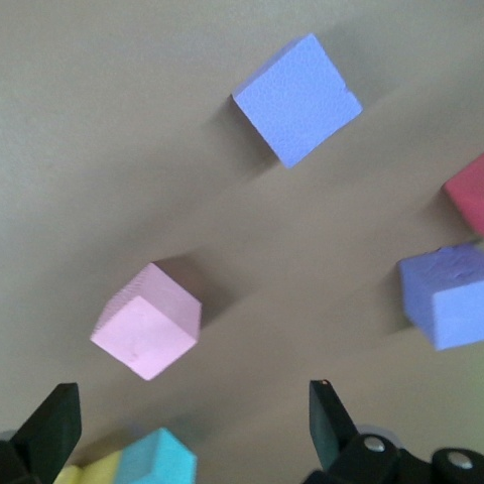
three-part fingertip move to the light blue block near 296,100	Right: 58 mm / up: 139 mm / forward: 95 mm.
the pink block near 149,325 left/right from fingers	Left: 45 mm.
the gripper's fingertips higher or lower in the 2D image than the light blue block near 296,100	Lower.
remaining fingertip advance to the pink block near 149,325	142 mm.
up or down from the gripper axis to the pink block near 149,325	Down.
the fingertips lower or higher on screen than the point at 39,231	Lower.
